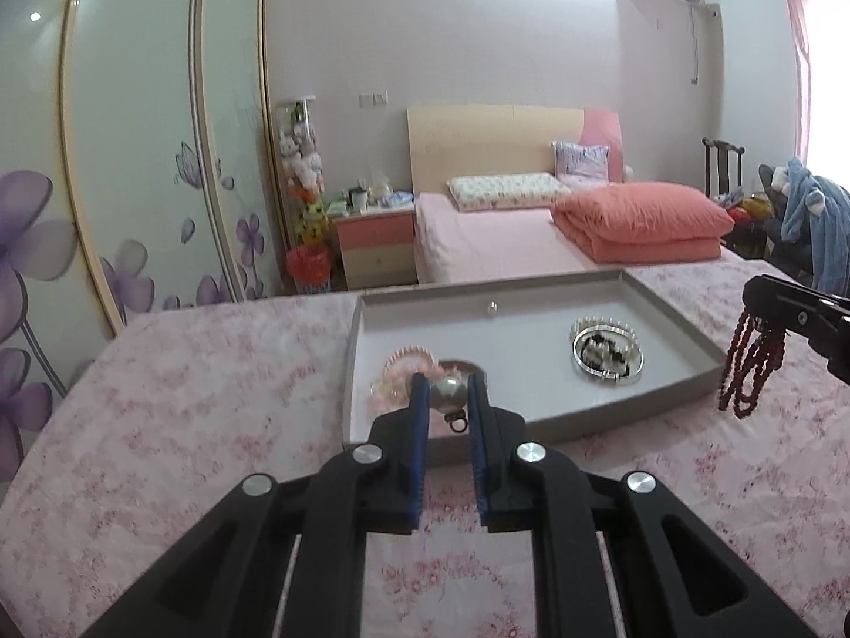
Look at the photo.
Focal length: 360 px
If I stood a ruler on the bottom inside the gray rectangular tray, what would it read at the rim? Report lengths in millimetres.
31
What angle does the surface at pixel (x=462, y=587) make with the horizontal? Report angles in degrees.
0
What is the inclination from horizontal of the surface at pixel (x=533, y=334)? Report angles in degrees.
1
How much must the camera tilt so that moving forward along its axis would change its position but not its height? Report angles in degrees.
31
